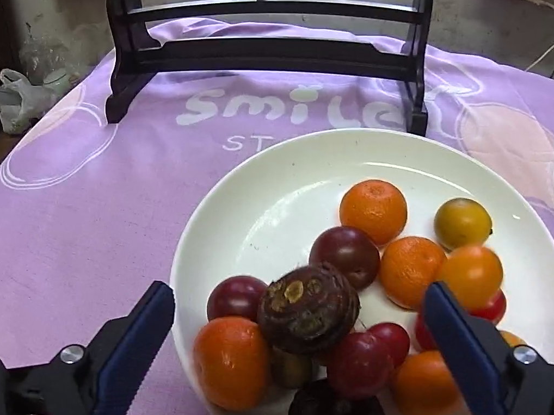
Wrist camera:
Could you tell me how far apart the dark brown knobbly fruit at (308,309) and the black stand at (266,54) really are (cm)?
30.9 cm.
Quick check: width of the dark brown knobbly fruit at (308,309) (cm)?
4.2 cm.
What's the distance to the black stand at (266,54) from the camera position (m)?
0.354 m.
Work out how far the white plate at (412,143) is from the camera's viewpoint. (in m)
0.263 m.
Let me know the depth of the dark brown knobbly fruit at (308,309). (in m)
0.126 m.
